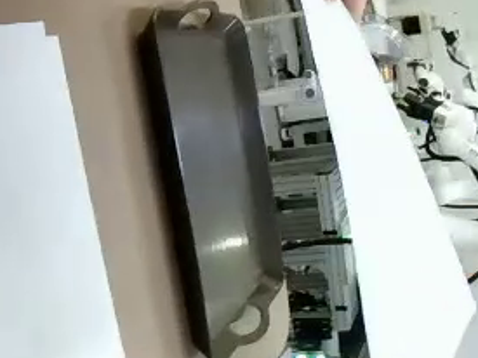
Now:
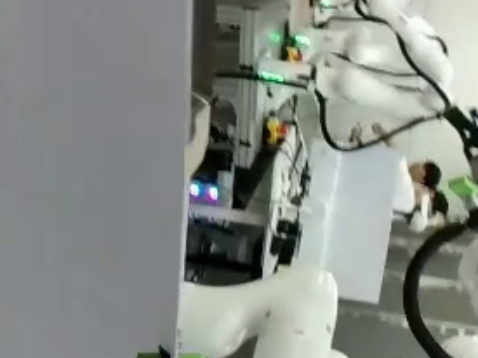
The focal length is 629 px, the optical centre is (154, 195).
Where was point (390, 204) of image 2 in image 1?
out of view
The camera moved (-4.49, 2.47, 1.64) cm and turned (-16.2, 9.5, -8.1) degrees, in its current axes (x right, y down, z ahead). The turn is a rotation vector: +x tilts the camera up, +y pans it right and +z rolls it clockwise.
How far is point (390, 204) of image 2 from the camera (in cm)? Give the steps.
Match in image 1: out of view, so can't triangulate
Depth ≈ 231.7 cm
